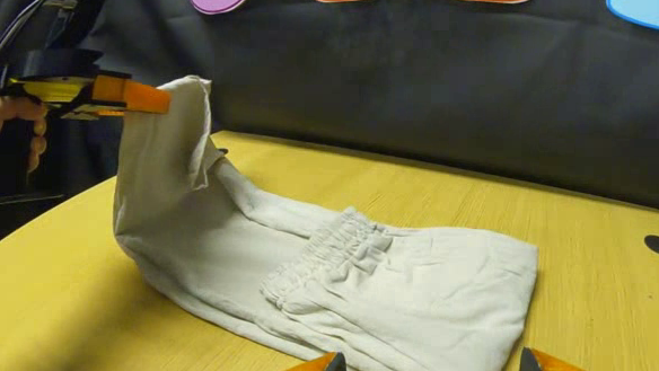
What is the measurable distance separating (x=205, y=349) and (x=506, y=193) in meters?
0.511

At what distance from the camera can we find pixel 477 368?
221 millimetres

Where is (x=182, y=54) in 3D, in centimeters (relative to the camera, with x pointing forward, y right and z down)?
(88.7, -42.9, -40.0)

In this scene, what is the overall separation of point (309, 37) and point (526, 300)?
641mm

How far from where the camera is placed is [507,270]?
30.8 centimetres

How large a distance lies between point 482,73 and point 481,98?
49 millimetres

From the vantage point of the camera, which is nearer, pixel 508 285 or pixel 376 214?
pixel 508 285

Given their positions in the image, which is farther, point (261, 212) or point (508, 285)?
point (261, 212)

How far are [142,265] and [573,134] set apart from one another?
0.650m

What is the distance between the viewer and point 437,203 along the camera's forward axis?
53.9cm

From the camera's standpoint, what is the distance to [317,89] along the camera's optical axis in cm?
72.7

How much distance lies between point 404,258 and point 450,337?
0.409ft

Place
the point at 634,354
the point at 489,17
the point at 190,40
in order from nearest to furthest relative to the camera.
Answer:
the point at 634,354
the point at 489,17
the point at 190,40

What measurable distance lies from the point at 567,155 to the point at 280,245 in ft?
1.548

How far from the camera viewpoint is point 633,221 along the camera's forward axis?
41.6cm

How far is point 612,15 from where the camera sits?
1.167ft

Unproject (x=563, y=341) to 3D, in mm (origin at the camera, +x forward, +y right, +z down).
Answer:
(251, 205, 164)

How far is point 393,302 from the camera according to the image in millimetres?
303

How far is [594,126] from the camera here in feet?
1.472

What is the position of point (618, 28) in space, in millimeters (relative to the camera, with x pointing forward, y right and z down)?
(358, 395, -281)

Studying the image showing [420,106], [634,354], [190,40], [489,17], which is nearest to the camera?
[634,354]

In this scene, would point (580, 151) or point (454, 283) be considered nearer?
point (454, 283)

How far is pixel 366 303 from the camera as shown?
295 mm
